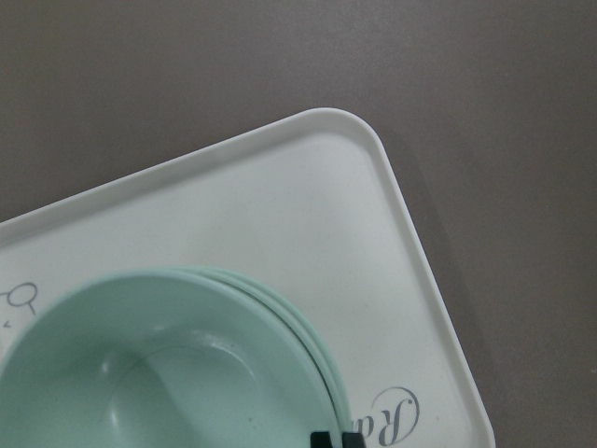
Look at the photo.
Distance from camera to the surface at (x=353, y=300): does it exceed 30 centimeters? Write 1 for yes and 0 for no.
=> 0
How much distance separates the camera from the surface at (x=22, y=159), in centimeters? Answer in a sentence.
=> The z-distance from the camera to the surface at (x=22, y=159) is 27 centimeters.
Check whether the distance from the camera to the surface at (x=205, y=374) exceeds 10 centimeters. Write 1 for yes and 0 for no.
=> 1
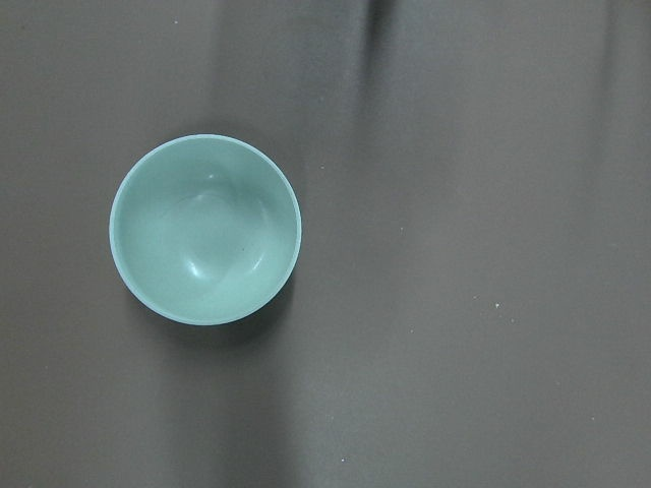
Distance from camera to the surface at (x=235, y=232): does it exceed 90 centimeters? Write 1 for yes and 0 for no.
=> 0
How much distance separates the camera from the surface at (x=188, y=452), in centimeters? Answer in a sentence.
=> The z-distance from the camera to the surface at (x=188, y=452) is 38 centimeters.
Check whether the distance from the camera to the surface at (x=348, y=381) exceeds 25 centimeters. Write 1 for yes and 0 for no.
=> 1
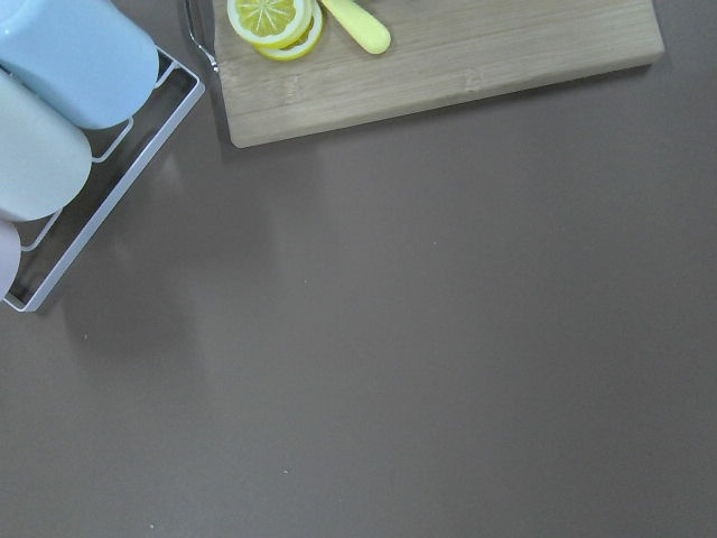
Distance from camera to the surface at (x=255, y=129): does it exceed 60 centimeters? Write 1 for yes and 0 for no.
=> 0
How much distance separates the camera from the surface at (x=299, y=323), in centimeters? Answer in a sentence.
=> The z-distance from the camera to the surface at (x=299, y=323) is 40 centimeters.
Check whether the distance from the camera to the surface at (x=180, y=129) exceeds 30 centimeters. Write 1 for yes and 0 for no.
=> 1
